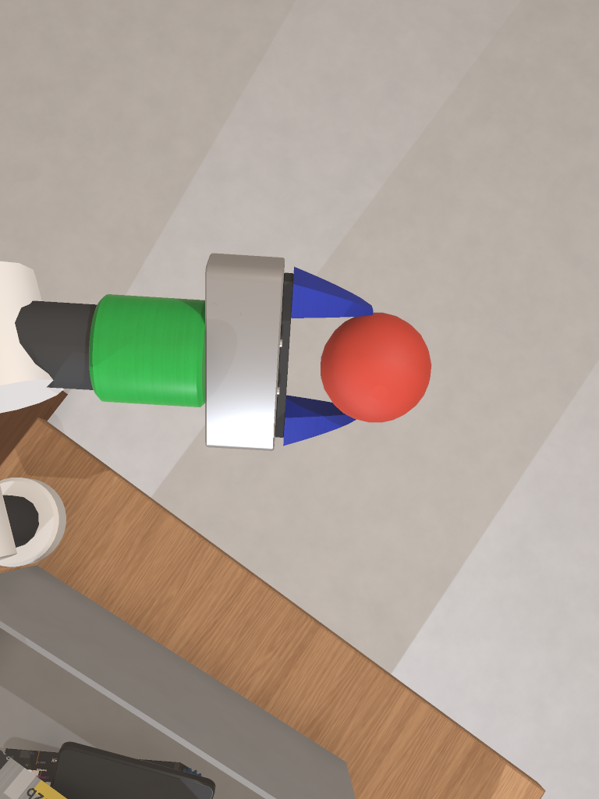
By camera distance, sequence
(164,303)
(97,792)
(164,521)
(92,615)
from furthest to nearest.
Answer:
(164,521) → (92,615) → (97,792) → (164,303)

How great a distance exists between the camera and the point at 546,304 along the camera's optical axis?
1596 mm

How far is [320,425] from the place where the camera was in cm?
48.2

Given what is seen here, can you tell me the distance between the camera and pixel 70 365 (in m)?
0.442

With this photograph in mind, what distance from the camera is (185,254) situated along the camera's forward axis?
5.224 feet

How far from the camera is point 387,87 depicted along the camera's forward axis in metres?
1.666

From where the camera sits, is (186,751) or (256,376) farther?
(186,751)

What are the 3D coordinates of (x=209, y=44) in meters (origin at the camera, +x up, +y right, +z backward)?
(0.821, -0.209, -1.670)

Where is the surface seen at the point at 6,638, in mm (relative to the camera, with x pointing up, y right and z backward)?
(-260, -318, -785)

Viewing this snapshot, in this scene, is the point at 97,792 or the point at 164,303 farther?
the point at 97,792

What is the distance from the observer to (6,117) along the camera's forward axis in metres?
1.631

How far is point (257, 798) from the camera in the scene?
767 mm

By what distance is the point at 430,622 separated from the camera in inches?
58.52

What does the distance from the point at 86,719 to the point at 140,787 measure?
0.512 ft

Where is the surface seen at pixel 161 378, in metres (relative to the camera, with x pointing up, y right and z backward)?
(0.013, -0.084, -0.438)

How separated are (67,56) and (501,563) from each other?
1.488m

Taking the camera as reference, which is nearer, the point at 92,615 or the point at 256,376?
the point at 256,376

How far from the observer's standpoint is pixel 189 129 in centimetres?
163.8

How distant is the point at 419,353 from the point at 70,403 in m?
1.230

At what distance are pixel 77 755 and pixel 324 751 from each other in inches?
10.39

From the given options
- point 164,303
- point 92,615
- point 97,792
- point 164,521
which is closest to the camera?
point 164,303

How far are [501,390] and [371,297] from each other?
34.8 cm

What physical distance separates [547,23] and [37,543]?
164.0cm
